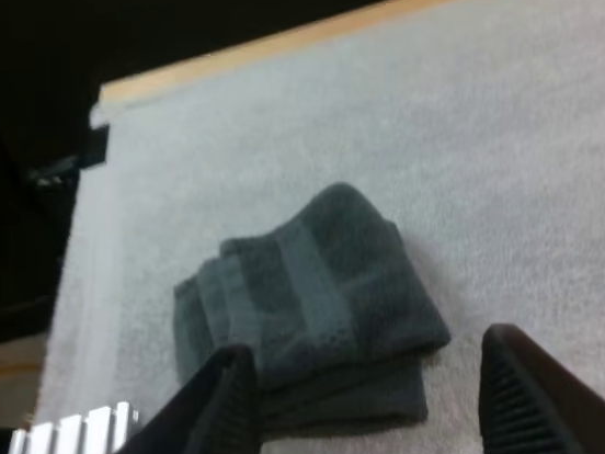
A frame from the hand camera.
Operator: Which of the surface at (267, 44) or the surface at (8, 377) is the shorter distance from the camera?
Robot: surface at (267, 44)
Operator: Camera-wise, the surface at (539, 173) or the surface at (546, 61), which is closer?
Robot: surface at (539, 173)
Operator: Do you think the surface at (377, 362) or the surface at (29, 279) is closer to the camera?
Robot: surface at (377, 362)
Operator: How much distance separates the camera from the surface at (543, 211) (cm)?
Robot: 44.5
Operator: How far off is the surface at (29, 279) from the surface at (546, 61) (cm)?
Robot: 103.6
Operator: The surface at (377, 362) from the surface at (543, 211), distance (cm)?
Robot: 16.6
